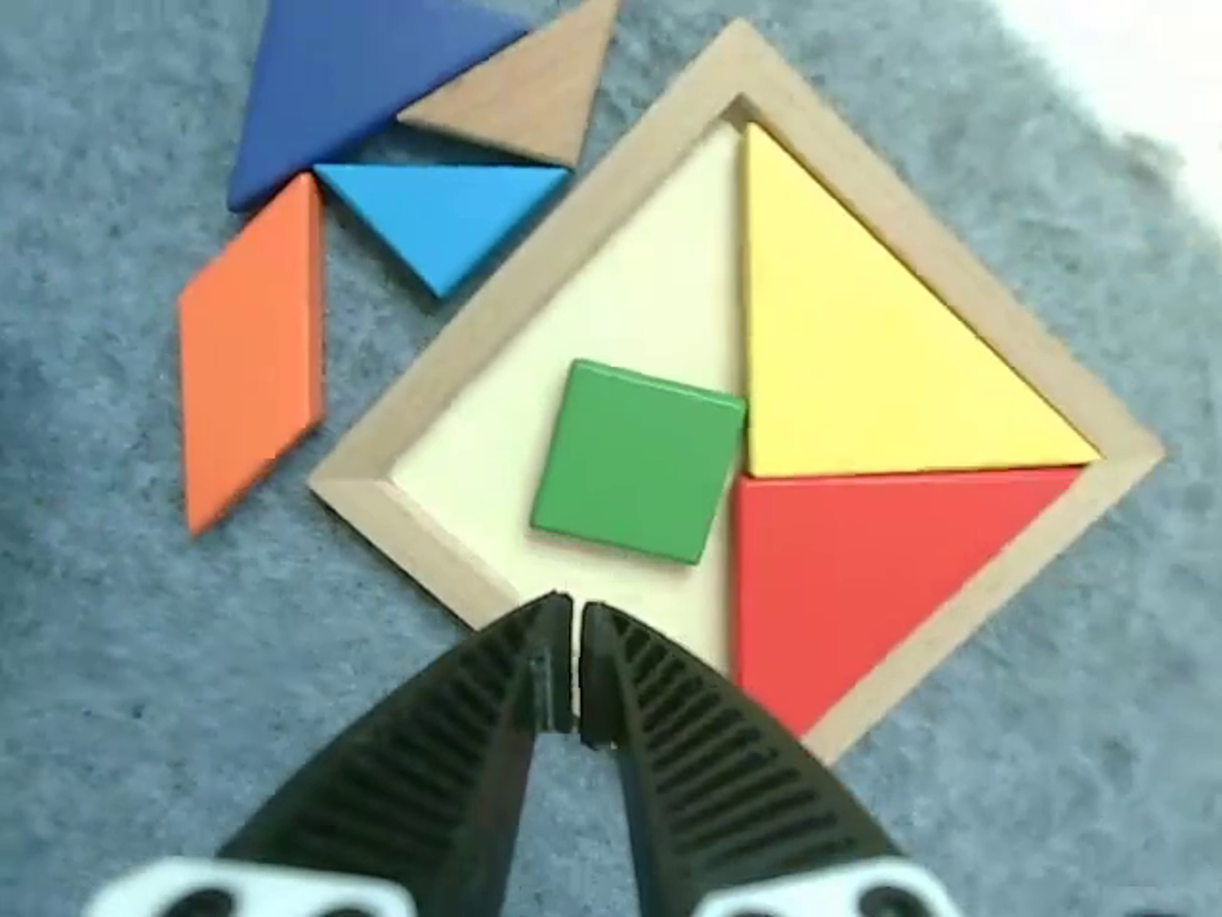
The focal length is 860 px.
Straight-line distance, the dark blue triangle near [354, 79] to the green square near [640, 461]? 8.8 cm or so.
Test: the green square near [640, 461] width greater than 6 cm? no
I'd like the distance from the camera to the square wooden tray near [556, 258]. 16.6 cm or so.
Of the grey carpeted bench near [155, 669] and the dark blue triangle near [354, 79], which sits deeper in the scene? I'd go with the grey carpeted bench.
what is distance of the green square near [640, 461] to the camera 17.0 cm from the camera.
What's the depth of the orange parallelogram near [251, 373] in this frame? About 16.7 cm from the camera.
